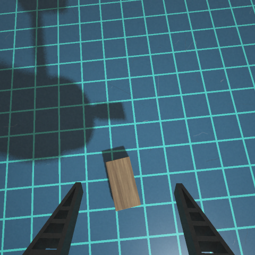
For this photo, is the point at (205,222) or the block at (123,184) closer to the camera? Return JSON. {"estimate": "point at (205,222)"}
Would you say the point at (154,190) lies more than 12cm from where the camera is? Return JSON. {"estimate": true}
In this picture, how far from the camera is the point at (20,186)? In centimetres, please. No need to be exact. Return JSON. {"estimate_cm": 22}
